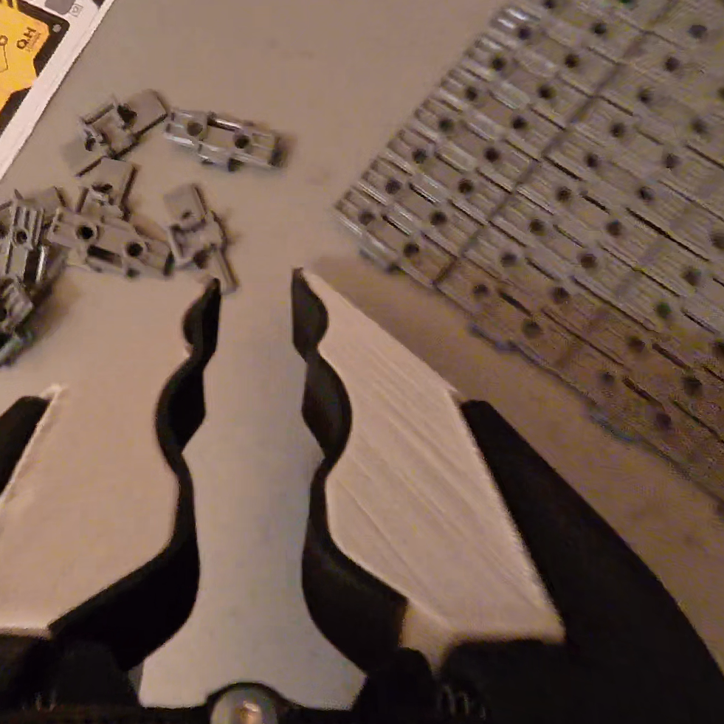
1. So how far away from us is the spot at pixel <226, 149> in this picture? Reply in plain English.
The depth at the spot at pixel <226, 149> is 17.9 cm.
2. depth of the spot at pixel <63, 565>
Reply in plain English.
The depth at the spot at pixel <63, 565> is 6.5 cm.
3. Verify: the spot at pixel <243, 218> has smaller depth from the camera than the spot at pixel <394, 538>.
nope
4. How far does the camera sit from the spot at pixel <519, 161>? Reply in plain English.
Relative to the camera, the spot at pixel <519, 161> sits at a depth of 18.0 cm.
5. What depth would a depth sensor at the camera report for the spot at pixel <723, 457>? Reply in plain English.
From the lens, the spot at pixel <723, 457> is about 16.9 cm away.
6. What distance separates the spot at pixel <723, 457> from the spot at pixel <519, 161>? Reply in plain English.
The spot at pixel <519, 161> lies at a distance from the spot at pixel <723, 457> of about 9.4 cm.
7. camera to the spot at pixel <105, 115> distance pls
Reply in plain English.
From the viewpoint of this photo, the spot at pixel <105, 115> is 18.5 cm away.
